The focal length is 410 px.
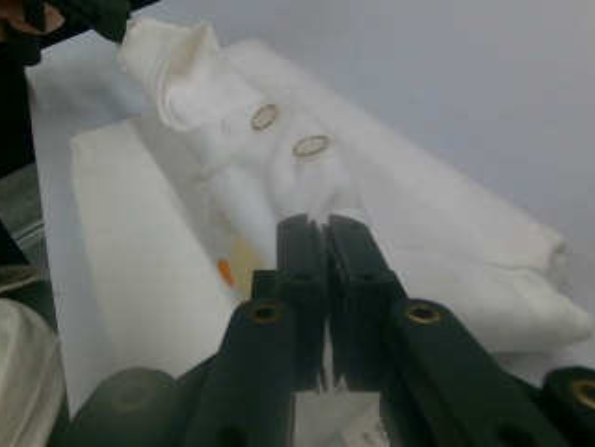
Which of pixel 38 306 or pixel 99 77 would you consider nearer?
pixel 38 306

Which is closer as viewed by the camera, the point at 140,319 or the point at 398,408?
the point at 398,408

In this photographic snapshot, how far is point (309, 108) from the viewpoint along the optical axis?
278 mm

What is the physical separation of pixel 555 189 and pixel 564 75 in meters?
0.10

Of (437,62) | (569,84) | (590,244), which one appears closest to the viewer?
(590,244)

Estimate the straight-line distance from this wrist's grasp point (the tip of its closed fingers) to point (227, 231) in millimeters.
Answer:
122

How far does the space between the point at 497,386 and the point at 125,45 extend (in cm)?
27.0

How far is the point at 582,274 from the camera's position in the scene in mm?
174

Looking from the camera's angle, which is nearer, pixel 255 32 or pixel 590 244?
pixel 590 244

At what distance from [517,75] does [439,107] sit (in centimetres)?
5.5

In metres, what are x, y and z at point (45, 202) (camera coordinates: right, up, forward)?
(-0.183, 0.016, 0.285)

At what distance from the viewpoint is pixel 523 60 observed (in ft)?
0.90

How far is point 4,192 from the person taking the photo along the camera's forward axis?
1.54 m

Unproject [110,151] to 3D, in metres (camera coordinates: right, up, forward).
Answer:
(-0.141, 0.054, 0.299)

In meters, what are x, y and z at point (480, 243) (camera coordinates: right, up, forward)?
(0.080, -0.009, 0.181)

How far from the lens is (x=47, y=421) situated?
0.25m

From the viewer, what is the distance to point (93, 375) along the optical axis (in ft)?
0.61

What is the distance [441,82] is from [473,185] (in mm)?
99

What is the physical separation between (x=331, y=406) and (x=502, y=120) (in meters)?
0.19

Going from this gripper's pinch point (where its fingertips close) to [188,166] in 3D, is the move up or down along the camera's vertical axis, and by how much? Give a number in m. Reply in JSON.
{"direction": "up", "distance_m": 0.044}

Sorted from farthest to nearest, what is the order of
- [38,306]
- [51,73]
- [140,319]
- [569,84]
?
[51,73] → [38,306] → [569,84] → [140,319]

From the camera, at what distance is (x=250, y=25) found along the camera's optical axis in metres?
0.40

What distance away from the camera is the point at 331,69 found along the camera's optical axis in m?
0.31

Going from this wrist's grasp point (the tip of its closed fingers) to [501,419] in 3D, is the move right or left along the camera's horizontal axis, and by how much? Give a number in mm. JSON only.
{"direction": "right", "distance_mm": 19}

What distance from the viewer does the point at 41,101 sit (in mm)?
393

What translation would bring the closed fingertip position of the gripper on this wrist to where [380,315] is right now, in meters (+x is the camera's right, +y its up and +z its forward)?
(0.011, -0.010, -0.039)
